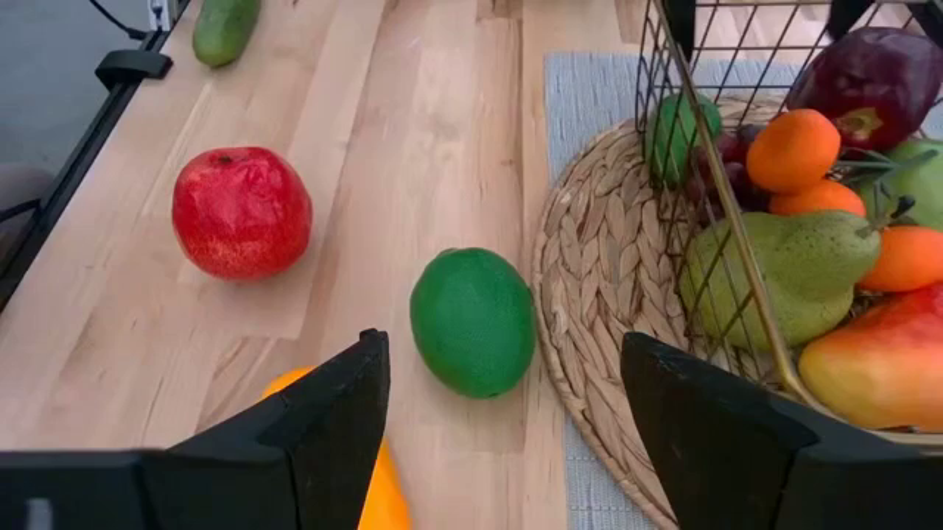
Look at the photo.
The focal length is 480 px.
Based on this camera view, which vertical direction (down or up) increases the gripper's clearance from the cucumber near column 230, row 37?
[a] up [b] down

b

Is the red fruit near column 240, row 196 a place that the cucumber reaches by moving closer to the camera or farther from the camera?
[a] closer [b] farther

a

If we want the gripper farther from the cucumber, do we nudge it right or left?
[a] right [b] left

a

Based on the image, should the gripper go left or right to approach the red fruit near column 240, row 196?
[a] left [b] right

a

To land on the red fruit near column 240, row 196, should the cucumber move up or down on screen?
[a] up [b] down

b

